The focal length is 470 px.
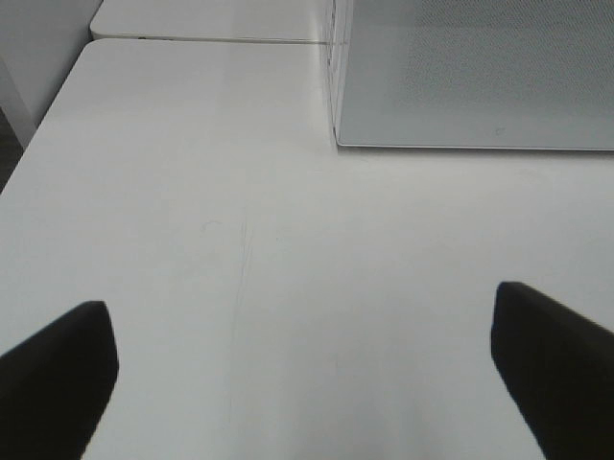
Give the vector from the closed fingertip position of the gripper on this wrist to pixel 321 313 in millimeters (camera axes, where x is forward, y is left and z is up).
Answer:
(281, -14, -57)

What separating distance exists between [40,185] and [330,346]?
1.123ft

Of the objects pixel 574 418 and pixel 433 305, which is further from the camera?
pixel 433 305

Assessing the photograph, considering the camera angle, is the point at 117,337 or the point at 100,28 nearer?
the point at 117,337

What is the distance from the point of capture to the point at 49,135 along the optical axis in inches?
21.56

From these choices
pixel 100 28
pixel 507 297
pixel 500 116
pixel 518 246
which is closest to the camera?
pixel 507 297

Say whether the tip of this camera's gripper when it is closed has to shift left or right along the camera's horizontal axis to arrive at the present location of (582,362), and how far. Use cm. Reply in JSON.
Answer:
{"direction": "right", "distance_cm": 5.1}

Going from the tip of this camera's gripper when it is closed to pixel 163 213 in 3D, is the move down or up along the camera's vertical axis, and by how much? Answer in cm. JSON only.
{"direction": "up", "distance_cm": 2.8}

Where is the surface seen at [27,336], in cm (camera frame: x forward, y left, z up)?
(38.1, 22.1, -10.2)

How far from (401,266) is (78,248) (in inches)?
11.77

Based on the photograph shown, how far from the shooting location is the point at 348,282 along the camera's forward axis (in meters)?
0.424

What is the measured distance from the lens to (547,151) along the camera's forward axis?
549 millimetres

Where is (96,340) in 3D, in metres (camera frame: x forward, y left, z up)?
(0.111, 0.048, -0.031)

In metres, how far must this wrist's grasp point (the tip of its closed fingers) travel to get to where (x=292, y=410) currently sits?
0.255

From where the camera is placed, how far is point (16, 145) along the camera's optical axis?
0.576 meters

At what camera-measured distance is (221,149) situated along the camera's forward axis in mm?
540

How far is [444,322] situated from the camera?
40.0 centimetres

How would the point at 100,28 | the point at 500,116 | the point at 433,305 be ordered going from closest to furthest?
the point at 433,305
the point at 500,116
the point at 100,28

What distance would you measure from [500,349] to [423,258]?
0.331m

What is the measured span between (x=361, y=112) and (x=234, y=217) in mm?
168

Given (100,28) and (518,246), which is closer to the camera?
(518,246)

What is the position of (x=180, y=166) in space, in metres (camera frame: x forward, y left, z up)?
(0.520, 0.136, 0.047)

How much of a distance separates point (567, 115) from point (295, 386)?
15.43 inches

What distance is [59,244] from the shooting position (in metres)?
0.444

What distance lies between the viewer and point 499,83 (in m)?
0.471

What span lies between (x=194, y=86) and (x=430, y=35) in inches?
12.57

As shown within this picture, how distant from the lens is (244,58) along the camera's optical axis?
670 mm
